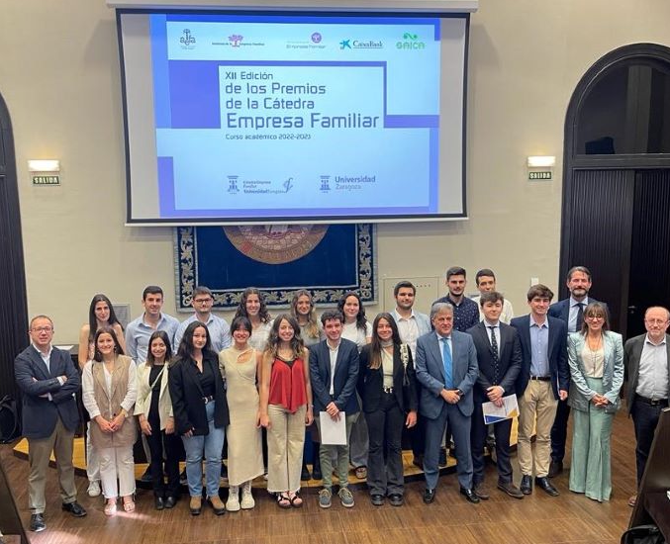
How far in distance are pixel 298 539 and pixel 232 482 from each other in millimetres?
708

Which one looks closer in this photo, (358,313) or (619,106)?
(358,313)

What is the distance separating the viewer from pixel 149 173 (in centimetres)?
628

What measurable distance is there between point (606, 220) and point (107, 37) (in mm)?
5711

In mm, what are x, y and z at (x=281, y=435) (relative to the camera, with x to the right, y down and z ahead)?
(-405, 1243, 4693)

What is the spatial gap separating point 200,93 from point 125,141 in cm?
89

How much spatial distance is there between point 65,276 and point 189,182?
1.61m

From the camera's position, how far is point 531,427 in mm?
4917

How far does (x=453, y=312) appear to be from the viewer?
522 cm

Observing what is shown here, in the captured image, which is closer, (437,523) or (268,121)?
(437,523)

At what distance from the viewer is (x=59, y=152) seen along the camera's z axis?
6290 millimetres

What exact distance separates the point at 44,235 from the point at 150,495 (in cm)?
296

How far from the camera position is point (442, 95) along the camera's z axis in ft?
21.3

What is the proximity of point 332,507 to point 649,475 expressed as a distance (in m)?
2.25

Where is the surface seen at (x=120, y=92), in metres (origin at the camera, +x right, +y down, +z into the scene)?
(-2.17, -1.81, 6.29)

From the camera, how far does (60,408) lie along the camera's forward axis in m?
4.55

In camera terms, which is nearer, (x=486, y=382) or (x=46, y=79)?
(x=486, y=382)

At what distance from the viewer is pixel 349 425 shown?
4807 millimetres

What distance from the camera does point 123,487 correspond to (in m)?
4.71

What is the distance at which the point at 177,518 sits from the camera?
4.59 metres

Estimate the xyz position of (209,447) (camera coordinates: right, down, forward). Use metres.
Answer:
(-0.95, 1.32, 4.67)
